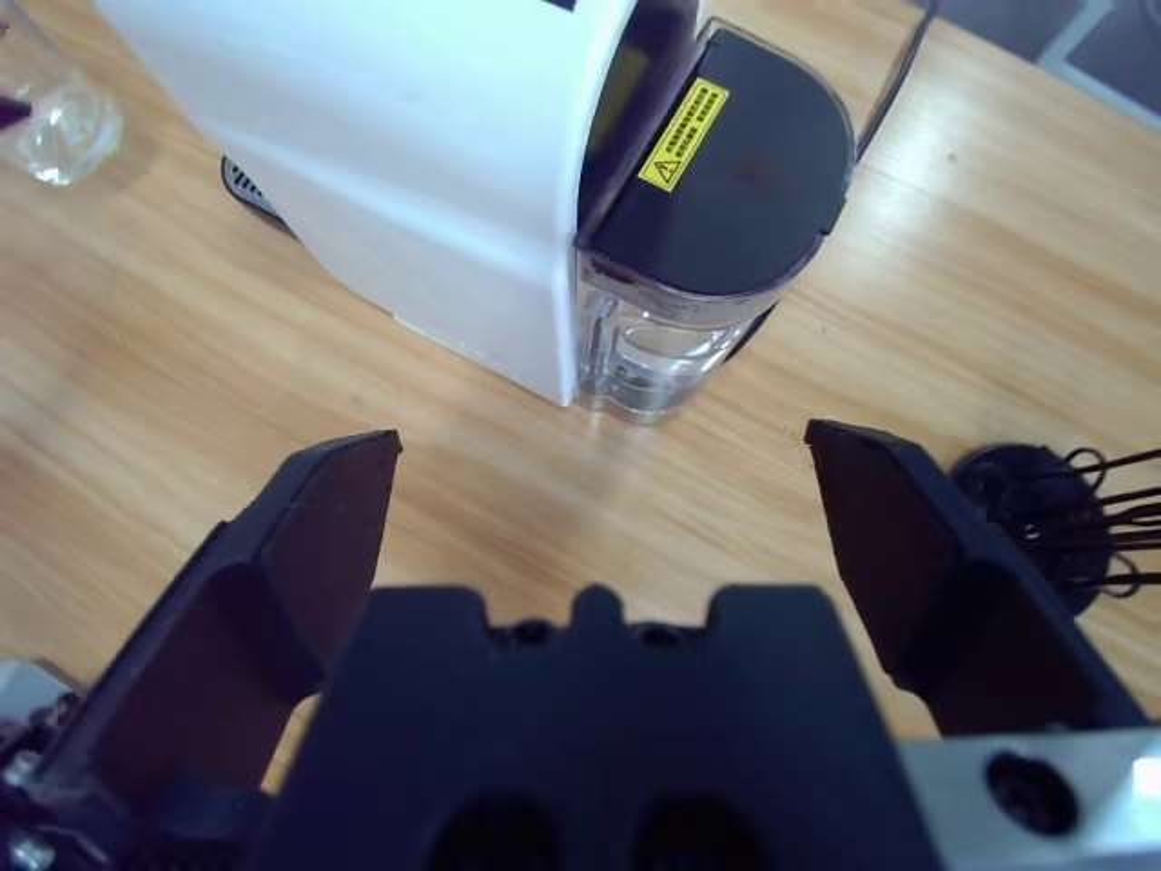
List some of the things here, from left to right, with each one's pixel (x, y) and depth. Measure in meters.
clear glass: [71, 126]; 0.362 m
white coffee machine: [599, 198]; 0.172 m
clear glass: [639, 365]; 0.251 m
black wire rack: [1060, 512]; 0.320 m

